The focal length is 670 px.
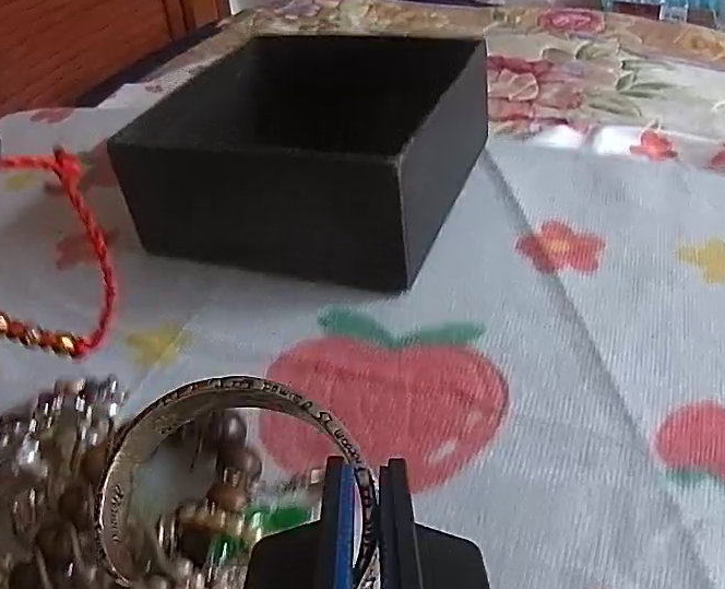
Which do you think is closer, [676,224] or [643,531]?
[643,531]

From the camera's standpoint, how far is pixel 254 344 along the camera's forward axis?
0.785ft

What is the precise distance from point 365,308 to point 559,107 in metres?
0.853

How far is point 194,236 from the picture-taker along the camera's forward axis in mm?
272

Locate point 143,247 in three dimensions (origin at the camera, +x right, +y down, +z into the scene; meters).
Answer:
(-0.098, -0.021, 0.290)

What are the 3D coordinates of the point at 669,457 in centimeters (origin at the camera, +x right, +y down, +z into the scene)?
(9.1, 4.8, 18.1)

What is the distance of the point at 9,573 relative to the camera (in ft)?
0.530

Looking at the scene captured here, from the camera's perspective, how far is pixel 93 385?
0.205 meters

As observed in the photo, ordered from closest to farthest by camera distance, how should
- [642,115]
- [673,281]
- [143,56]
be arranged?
1. [673,281]
2. [642,115]
3. [143,56]

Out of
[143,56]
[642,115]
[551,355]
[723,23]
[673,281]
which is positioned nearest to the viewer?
[551,355]

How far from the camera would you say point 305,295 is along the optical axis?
25.7 cm

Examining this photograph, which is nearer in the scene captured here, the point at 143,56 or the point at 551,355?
the point at 551,355

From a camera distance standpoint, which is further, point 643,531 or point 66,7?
point 66,7

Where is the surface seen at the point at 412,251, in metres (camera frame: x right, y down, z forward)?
(0.018, -0.016, 0.245)

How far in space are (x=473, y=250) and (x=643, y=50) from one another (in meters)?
1.080

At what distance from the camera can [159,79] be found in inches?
42.32

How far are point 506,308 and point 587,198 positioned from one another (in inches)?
3.35

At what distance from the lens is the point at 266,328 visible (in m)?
0.244

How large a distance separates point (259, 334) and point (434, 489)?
0.091 m

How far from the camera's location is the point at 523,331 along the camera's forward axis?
8.99 inches

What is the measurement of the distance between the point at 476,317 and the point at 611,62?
1046 millimetres

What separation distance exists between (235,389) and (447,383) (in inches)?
3.74

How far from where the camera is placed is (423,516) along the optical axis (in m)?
0.178
